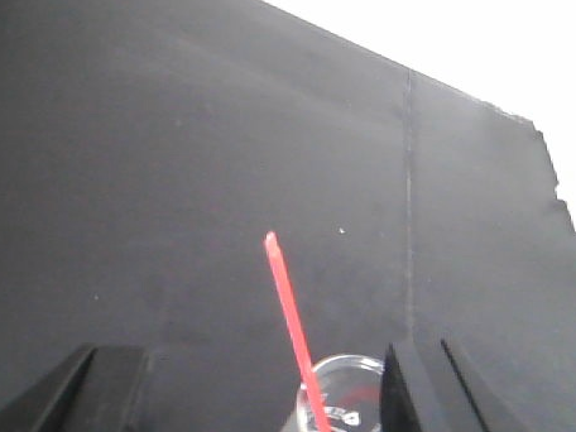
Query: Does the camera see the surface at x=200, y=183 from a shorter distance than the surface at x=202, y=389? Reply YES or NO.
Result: NO
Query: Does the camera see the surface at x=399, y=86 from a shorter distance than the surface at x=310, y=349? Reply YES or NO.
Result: NO
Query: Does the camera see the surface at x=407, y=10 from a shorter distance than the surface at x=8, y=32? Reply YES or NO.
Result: NO
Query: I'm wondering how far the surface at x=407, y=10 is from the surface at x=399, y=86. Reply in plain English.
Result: The estimated distance from the surface at x=407, y=10 to the surface at x=399, y=86 is 8.4 centimeters.
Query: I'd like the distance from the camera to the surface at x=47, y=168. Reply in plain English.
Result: The z-distance from the camera to the surface at x=47, y=168 is 35.3 centimeters.
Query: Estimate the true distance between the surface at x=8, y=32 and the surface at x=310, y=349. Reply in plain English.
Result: The real-world distance between the surface at x=8, y=32 and the surface at x=310, y=349 is approximately 31.7 centimeters.
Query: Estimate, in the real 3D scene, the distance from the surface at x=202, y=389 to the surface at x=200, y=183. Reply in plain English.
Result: The surface at x=200, y=183 lies at a distance from the surface at x=202, y=389 of about 15.3 centimeters.
